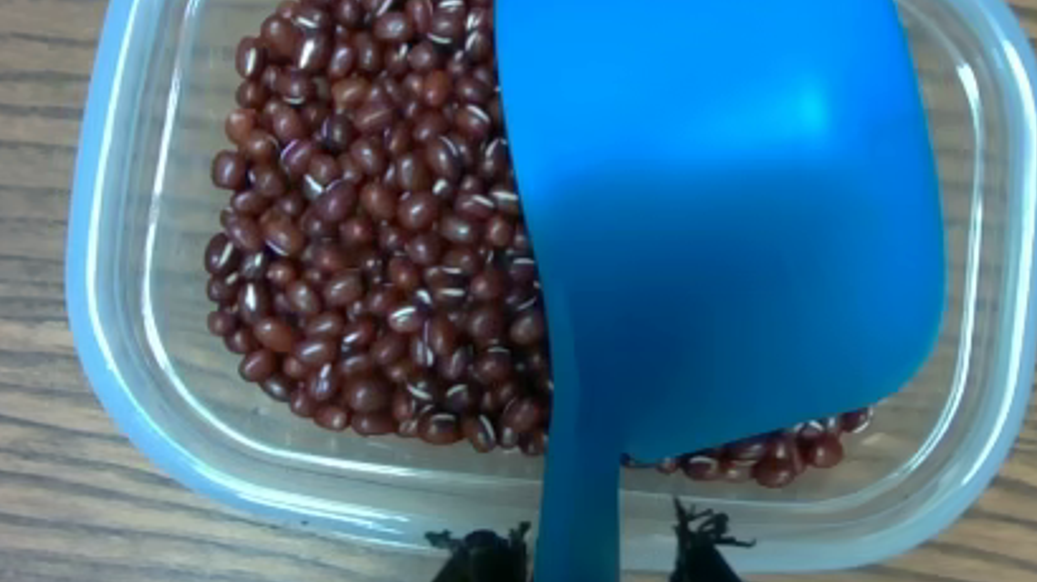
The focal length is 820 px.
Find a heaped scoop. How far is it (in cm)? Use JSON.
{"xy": [719, 137], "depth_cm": 9.6}
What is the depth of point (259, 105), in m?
0.152
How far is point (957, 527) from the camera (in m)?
0.213
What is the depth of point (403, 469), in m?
0.137
